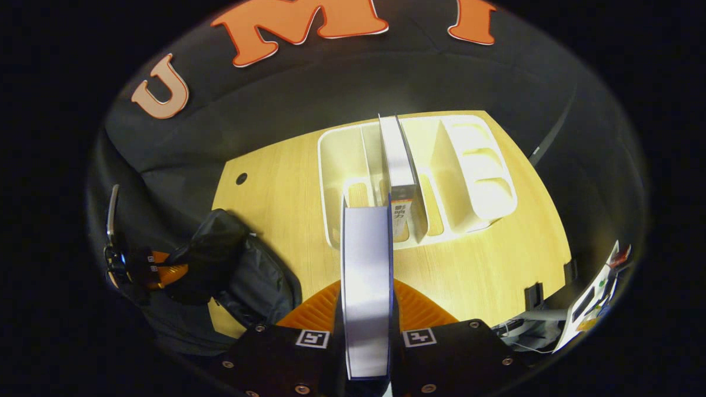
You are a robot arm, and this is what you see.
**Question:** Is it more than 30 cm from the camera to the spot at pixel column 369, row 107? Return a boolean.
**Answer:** True

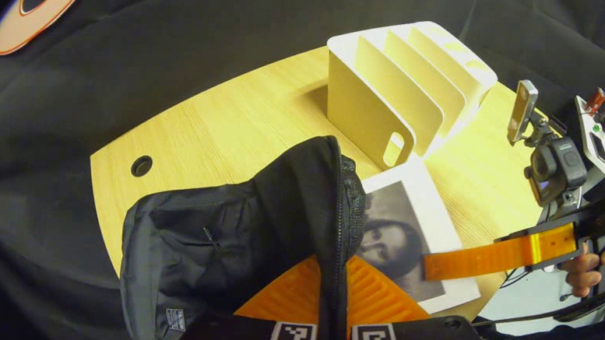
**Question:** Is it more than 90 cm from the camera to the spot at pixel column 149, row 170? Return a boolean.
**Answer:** False

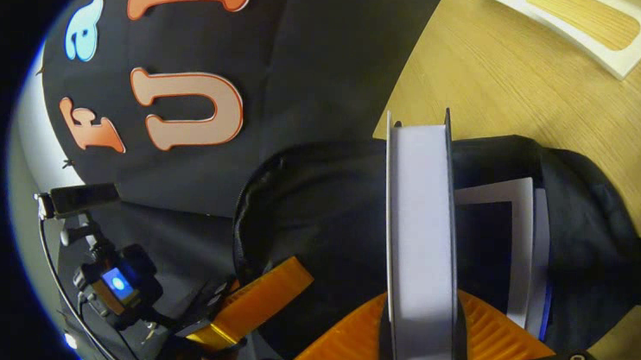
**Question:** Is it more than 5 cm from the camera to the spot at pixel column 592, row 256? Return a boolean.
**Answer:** True

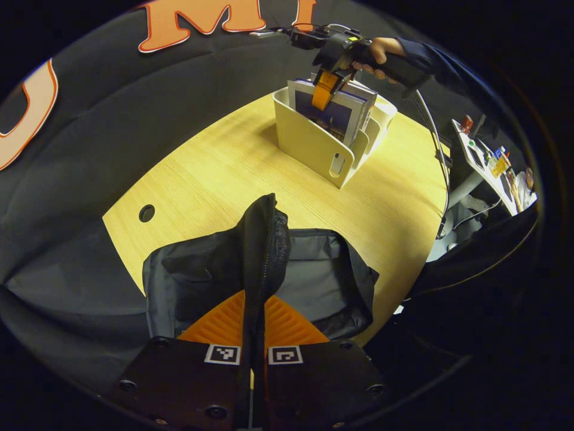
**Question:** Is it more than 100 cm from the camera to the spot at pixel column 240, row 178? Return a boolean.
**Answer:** False

